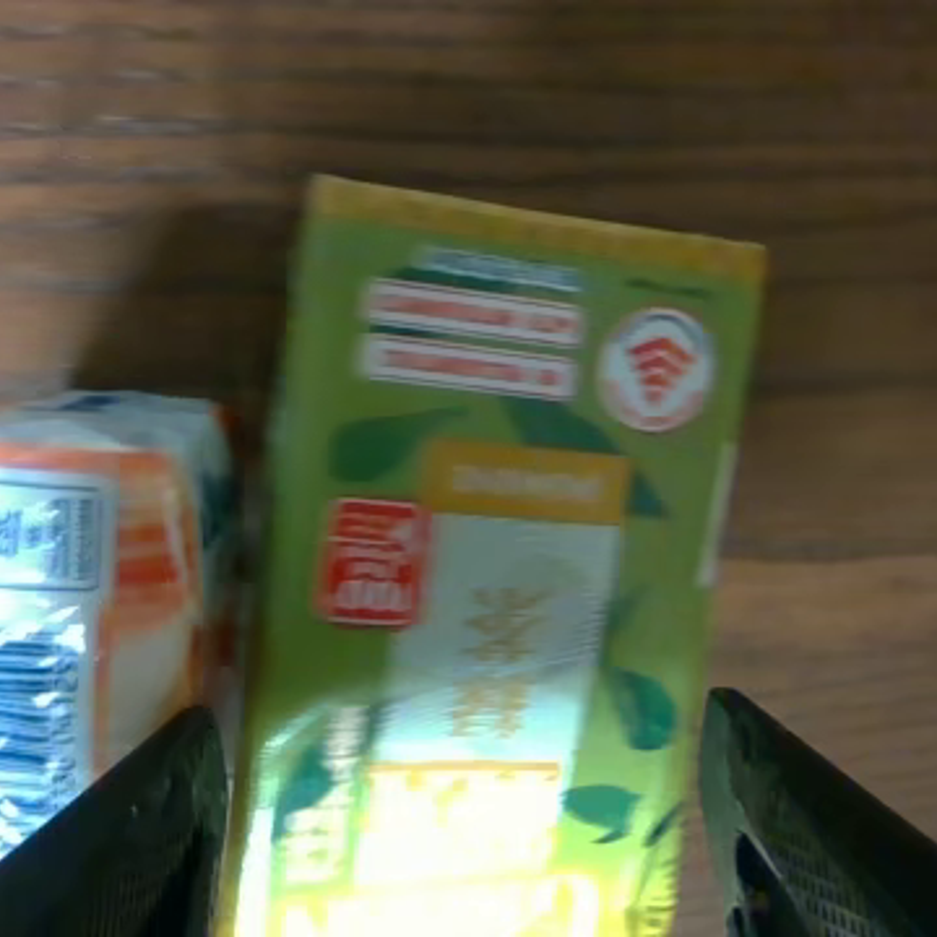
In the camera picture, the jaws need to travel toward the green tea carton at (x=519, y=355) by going up.
